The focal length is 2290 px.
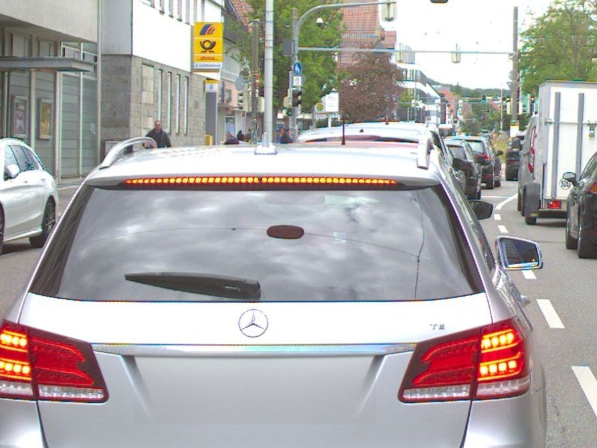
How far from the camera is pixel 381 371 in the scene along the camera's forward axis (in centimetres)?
670

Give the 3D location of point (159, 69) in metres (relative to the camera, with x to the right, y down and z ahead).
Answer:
(-4.02, -4.45, 66.81)

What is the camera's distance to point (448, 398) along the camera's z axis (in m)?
6.83

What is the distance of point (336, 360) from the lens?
268 inches

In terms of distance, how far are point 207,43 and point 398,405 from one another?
2834 inches

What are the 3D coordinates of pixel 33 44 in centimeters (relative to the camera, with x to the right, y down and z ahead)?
(-604, -408, 5281)

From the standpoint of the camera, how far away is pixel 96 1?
5548cm

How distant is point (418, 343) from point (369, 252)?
0.31 meters

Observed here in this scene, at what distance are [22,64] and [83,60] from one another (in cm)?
1074

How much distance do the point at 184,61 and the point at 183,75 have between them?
0.54 meters

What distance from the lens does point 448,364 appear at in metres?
6.79

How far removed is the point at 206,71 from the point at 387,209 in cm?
7207

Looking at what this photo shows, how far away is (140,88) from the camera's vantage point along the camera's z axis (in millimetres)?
65575

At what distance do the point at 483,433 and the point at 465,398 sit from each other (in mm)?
117

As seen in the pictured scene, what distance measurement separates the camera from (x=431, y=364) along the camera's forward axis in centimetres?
676

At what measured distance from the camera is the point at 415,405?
6756 millimetres

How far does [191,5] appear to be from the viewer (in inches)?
2935

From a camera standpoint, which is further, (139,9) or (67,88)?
(139,9)

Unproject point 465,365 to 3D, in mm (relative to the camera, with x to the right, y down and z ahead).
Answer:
(495, 417, 6802)
